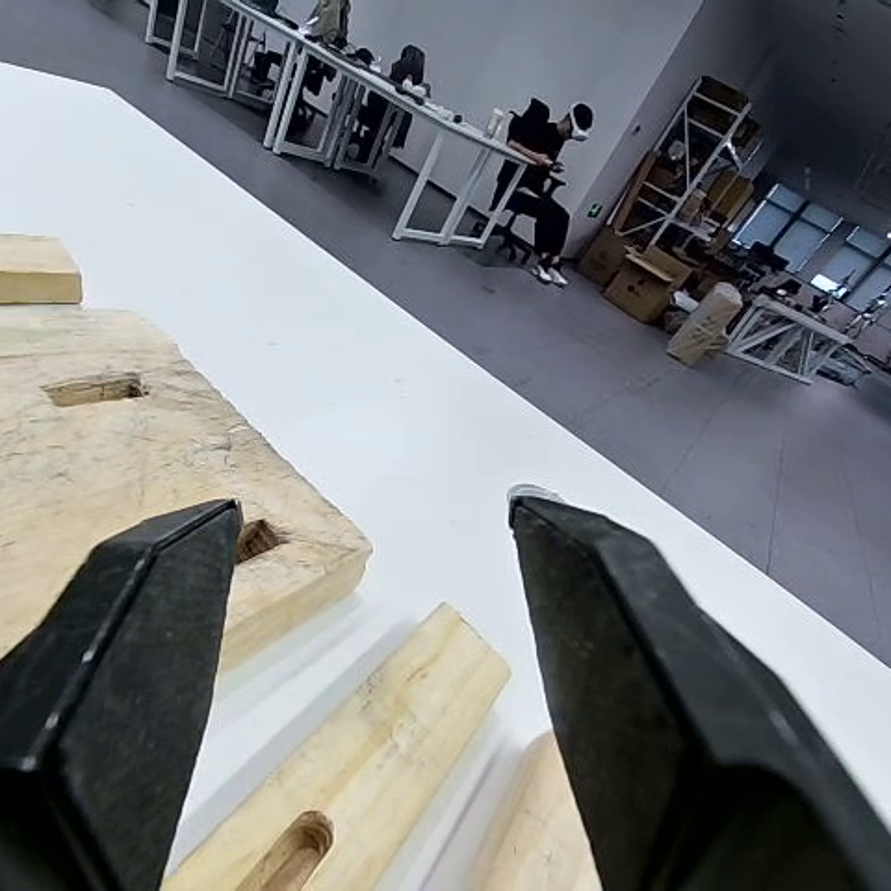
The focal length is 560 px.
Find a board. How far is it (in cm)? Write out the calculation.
Pixel: (325, 825)
Edge pixels: (303, 742), (402, 843)
Size in the image = √((402 − 303)² + (843 − 742)²) = 141 px
Physical size ≈ 3.5 cm
Distance = focal length × physical size ÷ size in the image = 560 × 3.5 ÷ 141 = 13.9 cm
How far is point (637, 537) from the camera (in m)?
0.073
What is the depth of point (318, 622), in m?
0.212
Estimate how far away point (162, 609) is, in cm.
7.1
